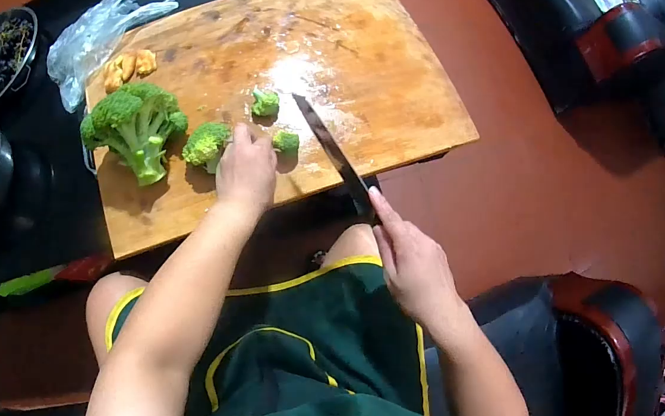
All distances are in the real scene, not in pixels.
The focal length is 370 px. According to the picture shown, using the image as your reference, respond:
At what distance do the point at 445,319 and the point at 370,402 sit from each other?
0.114 m

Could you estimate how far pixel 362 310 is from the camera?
1.573 feet

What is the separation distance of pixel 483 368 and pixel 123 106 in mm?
479

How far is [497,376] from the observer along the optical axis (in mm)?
323

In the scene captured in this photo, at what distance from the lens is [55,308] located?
817 mm

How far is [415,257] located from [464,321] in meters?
0.084

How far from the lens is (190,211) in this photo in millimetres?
458

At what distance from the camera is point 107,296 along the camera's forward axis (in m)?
0.427

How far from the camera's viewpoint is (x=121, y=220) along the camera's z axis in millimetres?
445

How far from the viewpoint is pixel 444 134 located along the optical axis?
0.536 meters

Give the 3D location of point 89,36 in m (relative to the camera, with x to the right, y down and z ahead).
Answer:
(-0.381, -0.293, 0.452)

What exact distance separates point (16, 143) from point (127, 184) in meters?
0.300

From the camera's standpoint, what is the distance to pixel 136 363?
246mm

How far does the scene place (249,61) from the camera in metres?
0.520

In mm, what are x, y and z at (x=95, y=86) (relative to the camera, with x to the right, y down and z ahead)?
(-372, -206, 477)

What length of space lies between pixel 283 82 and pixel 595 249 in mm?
1424

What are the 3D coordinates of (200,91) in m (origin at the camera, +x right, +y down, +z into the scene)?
(-0.192, -0.177, 0.501)
